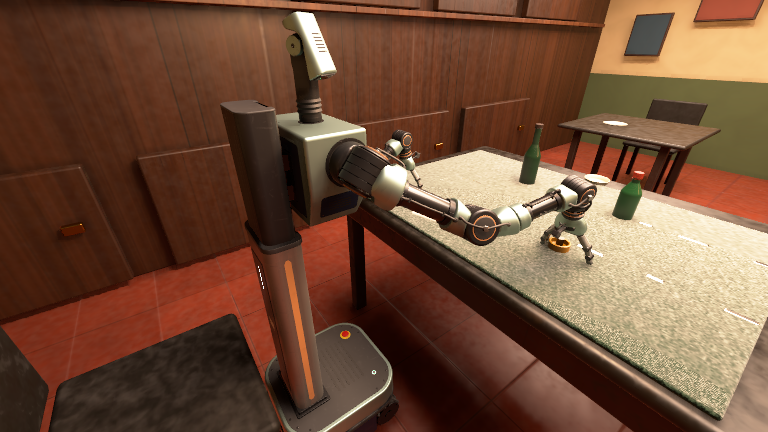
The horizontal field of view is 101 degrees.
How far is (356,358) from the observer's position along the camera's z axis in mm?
1365

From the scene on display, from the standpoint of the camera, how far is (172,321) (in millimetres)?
1880

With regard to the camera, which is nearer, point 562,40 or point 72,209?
point 72,209

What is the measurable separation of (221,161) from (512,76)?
131.74 inches

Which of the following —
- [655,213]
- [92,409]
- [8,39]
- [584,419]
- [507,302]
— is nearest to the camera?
[507,302]

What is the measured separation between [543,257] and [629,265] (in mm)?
249

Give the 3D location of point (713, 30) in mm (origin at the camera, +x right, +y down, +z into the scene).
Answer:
(4008, -2256, 3862)

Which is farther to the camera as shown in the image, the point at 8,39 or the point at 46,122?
the point at 46,122

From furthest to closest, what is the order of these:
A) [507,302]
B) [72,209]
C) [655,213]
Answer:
[72,209], [655,213], [507,302]

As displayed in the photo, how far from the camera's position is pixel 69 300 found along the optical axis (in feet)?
6.68

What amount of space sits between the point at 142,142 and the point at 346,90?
147.2 cm

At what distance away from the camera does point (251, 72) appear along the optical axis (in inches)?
85.23

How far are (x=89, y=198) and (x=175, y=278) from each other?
708 millimetres

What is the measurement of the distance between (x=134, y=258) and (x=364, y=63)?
2238 mm

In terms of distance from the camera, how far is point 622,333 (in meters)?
0.75

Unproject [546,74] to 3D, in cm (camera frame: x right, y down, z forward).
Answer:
(213.0, -185.4, 416.1)

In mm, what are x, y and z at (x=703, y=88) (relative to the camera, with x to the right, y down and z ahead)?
(4064, -1622, 4038)

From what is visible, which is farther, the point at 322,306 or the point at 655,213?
the point at 322,306

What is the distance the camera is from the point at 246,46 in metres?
2.09

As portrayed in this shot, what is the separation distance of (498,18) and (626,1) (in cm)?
279.0

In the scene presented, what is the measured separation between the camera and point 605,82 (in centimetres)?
486.8

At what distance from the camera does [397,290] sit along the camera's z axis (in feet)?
6.93

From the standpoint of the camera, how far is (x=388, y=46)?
8.813 ft
